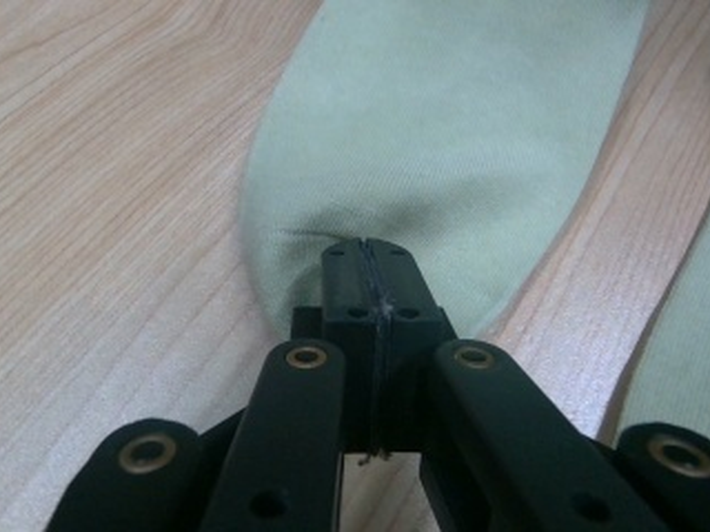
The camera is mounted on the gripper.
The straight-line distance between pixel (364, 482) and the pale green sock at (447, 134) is 8.1 cm.
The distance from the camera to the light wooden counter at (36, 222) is 11.8 cm.
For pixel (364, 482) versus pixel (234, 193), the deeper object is pixel (234, 193).
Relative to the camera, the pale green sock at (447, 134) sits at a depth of 11.7 cm.
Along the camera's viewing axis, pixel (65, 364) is 10.4 cm out.
